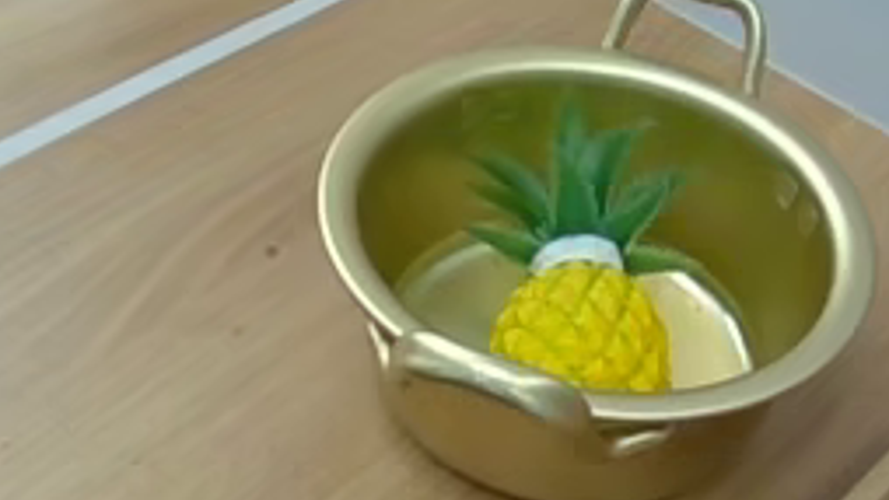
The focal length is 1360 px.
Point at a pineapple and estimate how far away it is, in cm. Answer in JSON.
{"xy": [582, 323], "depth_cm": 38.8}
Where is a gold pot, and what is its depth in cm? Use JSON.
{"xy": [764, 215], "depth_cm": 44.6}
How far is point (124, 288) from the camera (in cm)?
45.4
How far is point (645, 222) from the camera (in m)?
0.445
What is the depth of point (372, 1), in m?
0.582
